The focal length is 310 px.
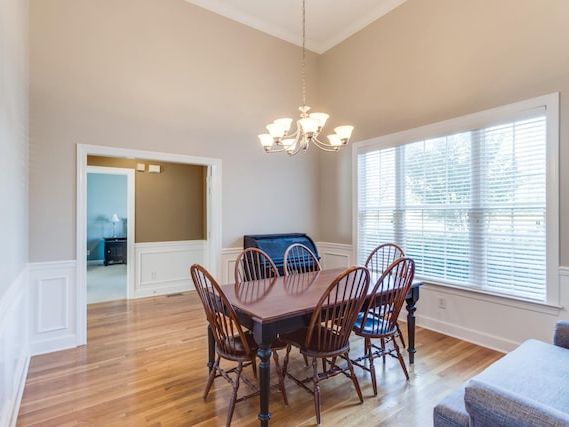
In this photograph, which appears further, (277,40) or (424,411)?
(277,40)

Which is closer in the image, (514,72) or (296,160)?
(514,72)

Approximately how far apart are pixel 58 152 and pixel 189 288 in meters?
3.11

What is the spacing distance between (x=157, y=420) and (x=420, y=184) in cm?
348

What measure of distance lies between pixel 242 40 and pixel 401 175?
114 inches

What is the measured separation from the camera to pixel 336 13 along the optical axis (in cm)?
427

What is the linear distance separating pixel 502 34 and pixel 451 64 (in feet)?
1.63

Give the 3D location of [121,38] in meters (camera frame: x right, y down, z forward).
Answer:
(-1.84, -1.97, 3.49)

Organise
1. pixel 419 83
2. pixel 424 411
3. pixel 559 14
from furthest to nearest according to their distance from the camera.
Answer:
1. pixel 419 83
2. pixel 559 14
3. pixel 424 411

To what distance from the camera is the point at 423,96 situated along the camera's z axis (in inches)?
148

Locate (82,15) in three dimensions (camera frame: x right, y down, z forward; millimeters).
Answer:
(-2130, -2085, 3247)

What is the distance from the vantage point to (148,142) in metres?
3.68

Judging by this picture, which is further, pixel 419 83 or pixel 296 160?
pixel 296 160

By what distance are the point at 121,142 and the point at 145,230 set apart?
2025mm

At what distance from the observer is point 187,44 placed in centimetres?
395

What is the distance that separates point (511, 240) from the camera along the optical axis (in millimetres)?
3052

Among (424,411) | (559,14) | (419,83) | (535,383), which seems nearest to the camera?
(535,383)

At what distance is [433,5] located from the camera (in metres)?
3.65

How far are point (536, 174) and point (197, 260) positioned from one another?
16.1ft

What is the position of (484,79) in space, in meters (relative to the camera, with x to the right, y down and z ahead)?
(2.04, -1.37, 3.24)

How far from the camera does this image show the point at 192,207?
565 cm

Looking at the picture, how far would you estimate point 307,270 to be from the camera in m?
4.21

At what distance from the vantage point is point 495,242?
10.4 ft
